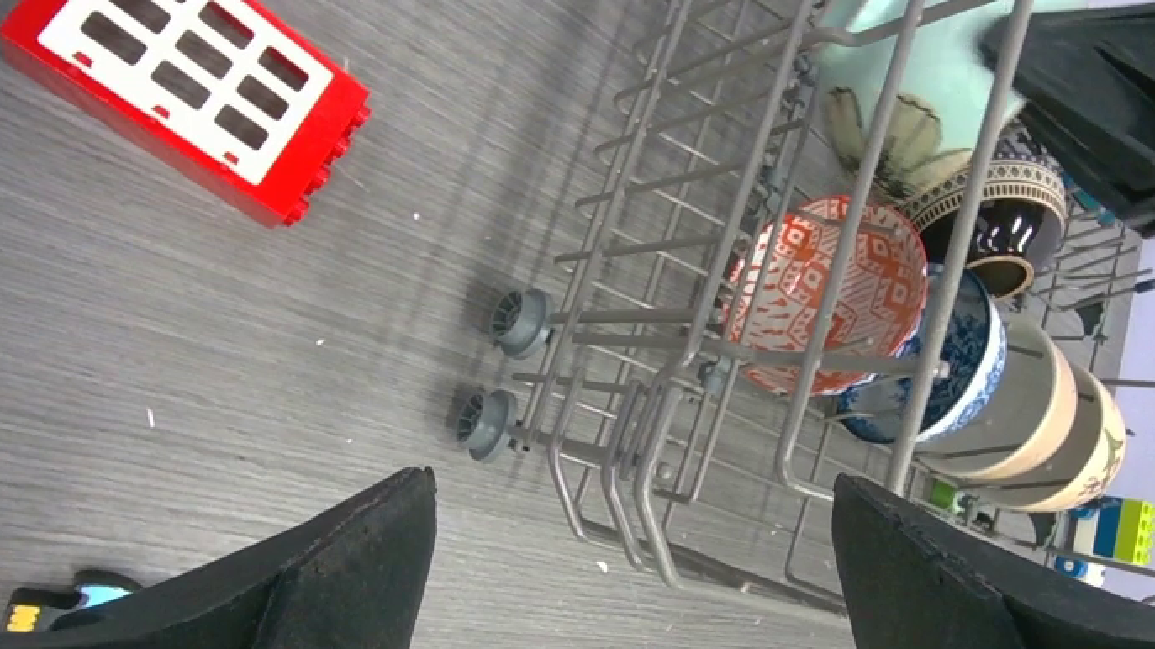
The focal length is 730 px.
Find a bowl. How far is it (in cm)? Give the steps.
Location: (1007, 441)
Edges: (969, 479), (1058, 349)
Apparent span = √((1058 − 969)² + (479 − 349)²) = 158 px
Real span ≈ 9.5 cm
Depth = focal length × real span / apparent span = 730 × 9.5 / 158 = 43.9 cm
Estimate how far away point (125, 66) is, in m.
0.242
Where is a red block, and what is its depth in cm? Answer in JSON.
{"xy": [175, 61], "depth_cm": 25.1}
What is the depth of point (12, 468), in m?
0.255
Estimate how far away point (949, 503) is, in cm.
59.8
